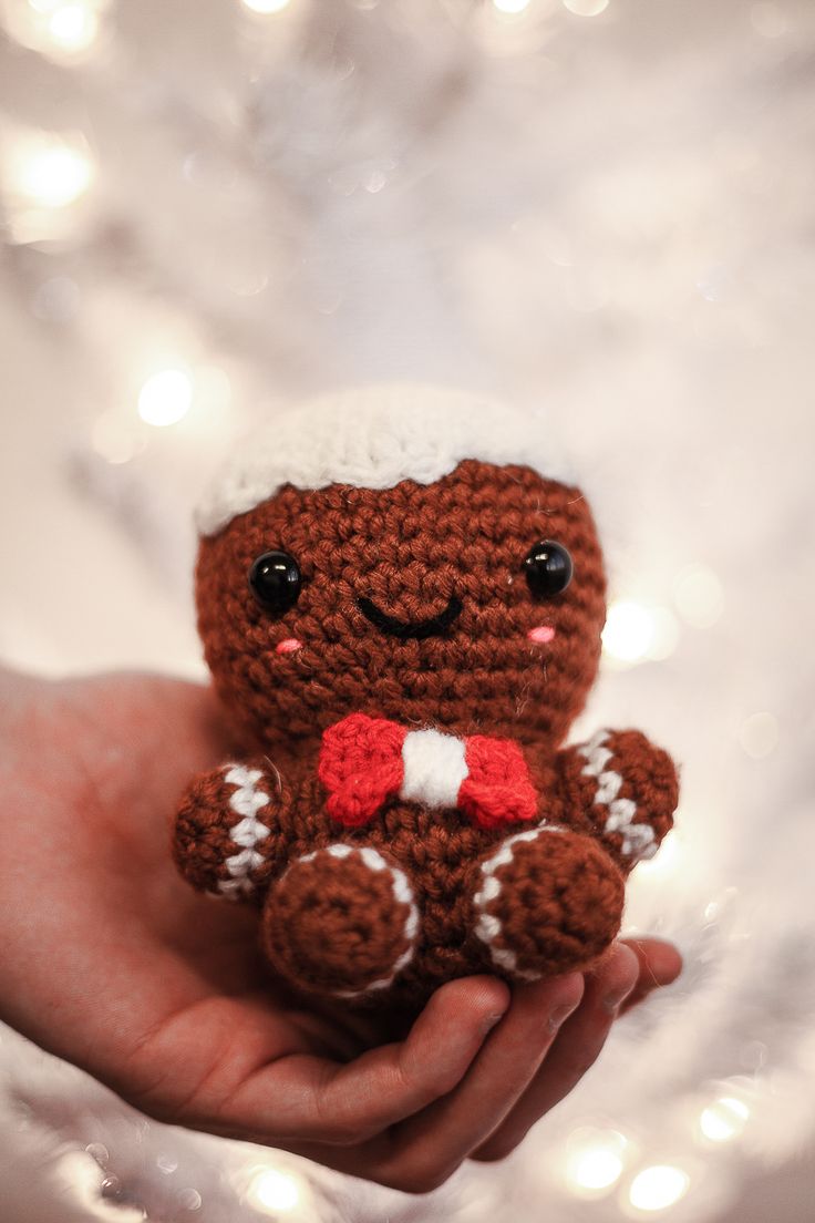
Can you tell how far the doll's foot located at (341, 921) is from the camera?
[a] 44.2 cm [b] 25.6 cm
b
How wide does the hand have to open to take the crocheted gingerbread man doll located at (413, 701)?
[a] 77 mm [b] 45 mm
a
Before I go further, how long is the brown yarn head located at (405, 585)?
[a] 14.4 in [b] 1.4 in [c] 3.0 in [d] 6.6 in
c
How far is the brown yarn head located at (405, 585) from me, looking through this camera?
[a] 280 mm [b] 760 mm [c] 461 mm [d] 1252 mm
a
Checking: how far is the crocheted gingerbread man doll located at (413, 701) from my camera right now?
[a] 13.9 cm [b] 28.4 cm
b
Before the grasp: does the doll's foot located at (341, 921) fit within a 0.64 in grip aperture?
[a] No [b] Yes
a
